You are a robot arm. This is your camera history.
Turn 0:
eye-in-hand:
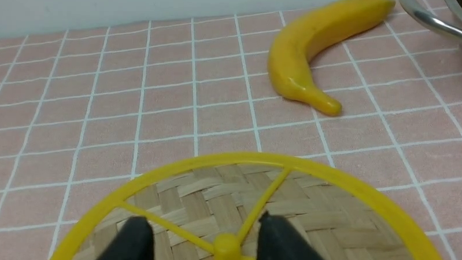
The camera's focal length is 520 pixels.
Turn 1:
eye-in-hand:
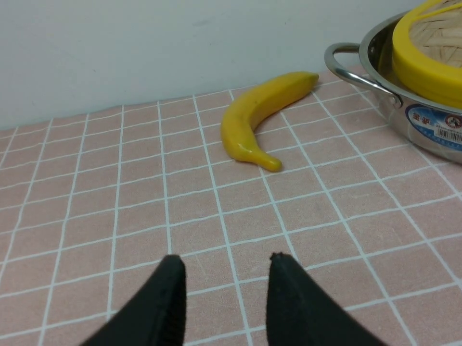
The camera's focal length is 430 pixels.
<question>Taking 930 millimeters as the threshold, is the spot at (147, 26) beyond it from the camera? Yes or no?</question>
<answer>No</answer>
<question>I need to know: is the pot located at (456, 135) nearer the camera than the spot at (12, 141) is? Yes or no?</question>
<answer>Yes</answer>
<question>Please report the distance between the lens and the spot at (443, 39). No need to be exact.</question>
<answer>381 millimeters</answer>
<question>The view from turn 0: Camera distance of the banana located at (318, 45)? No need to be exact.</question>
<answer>462 millimeters</answer>
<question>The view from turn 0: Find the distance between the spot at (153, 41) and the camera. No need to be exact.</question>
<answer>517 millimeters</answer>
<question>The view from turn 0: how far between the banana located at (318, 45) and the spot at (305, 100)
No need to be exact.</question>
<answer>77 millimeters</answer>
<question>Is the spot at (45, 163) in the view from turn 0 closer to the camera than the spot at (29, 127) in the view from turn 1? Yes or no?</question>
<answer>Yes</answer>
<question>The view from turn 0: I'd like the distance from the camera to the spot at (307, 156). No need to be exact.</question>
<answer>367 millimeters</answer>
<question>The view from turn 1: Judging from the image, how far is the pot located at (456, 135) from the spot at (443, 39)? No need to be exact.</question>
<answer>95 millimeters</answer>
